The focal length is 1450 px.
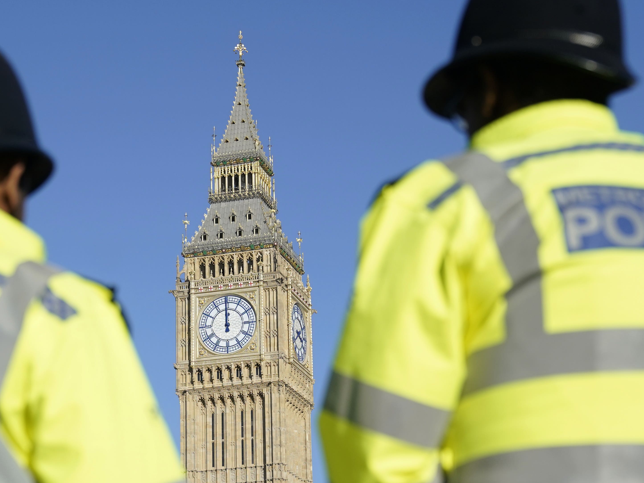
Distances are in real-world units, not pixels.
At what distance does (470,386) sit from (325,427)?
12.4 inches

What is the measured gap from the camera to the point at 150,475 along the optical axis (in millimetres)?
2772

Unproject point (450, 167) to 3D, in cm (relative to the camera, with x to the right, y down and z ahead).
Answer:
(26, -15, 297)

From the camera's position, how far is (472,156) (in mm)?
2964

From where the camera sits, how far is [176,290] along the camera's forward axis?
2424 inches

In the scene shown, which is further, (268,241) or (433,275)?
(268,241)

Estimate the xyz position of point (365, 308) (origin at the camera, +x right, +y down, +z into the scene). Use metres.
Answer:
(0.09, 0.13, 2.84)

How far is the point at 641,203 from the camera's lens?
281cm

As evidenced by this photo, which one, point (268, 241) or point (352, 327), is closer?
point (352, 327)

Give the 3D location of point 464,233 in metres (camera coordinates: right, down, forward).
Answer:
(0.27, -0.02, 2.79)

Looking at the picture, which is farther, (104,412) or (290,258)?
(290,258)

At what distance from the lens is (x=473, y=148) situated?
3.16 meters

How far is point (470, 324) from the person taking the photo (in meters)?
2.83

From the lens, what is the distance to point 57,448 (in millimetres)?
2699

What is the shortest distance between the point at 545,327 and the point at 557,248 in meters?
0.15

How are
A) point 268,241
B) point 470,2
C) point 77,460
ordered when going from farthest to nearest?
point 268,241
point 470,2
point 77,460

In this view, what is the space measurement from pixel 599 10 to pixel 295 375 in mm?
60135

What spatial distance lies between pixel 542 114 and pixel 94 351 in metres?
1.07

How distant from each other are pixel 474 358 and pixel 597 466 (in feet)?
1.06

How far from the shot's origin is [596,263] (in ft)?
8.98

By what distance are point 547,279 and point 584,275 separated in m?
0.07

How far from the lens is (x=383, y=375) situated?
277 cm

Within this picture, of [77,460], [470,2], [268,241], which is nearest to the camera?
[77,460]
